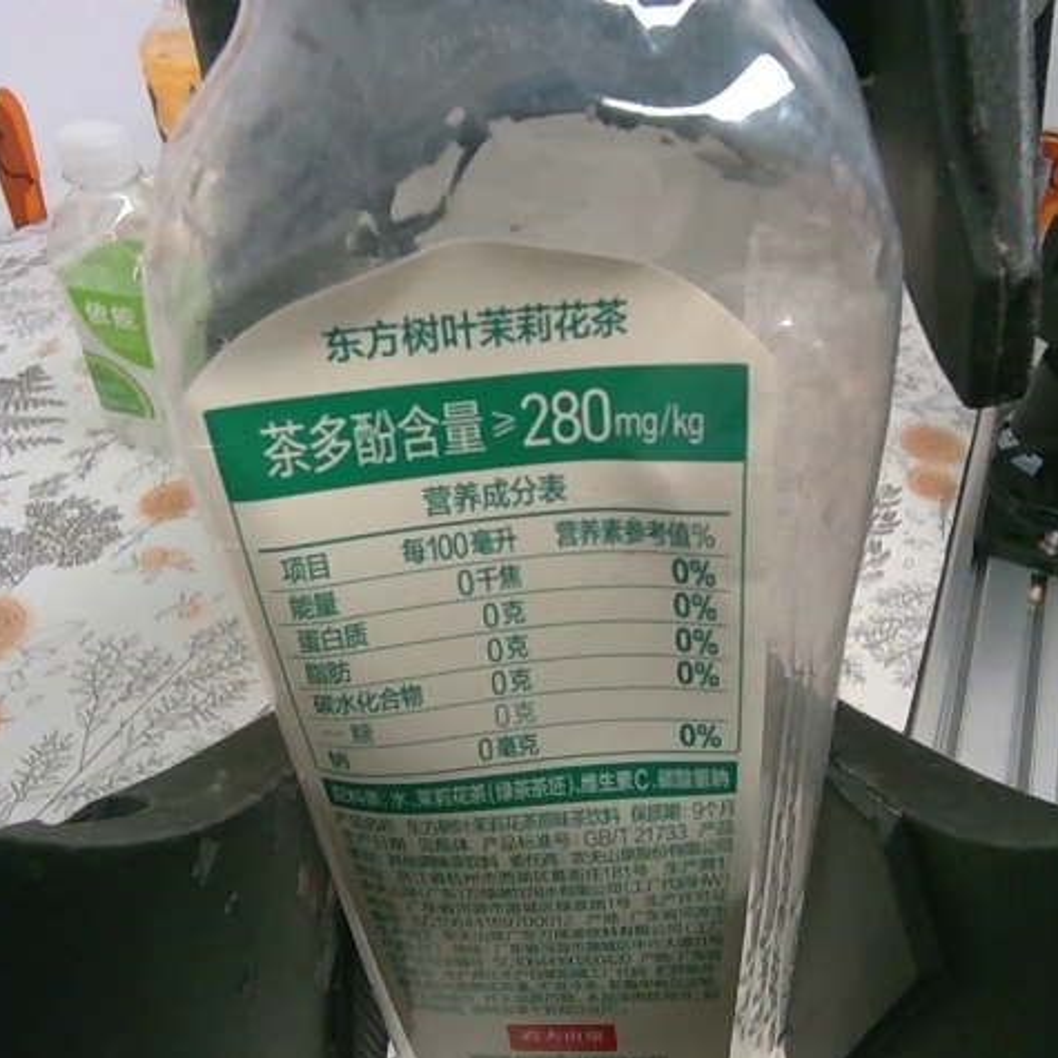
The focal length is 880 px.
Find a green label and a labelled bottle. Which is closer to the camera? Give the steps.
Green label: pixel (317, 444), depth ~ 6.2 cm
Labelled bottle: pixel (99, 223), depth ~ 39.8 cm
Compare the depths: 6.2 < 39.8
Closer: green label
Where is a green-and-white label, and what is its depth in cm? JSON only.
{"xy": [484, 462], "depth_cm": 6.3}
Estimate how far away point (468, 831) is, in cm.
7.6
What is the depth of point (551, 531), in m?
0.065
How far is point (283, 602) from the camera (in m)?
0.068
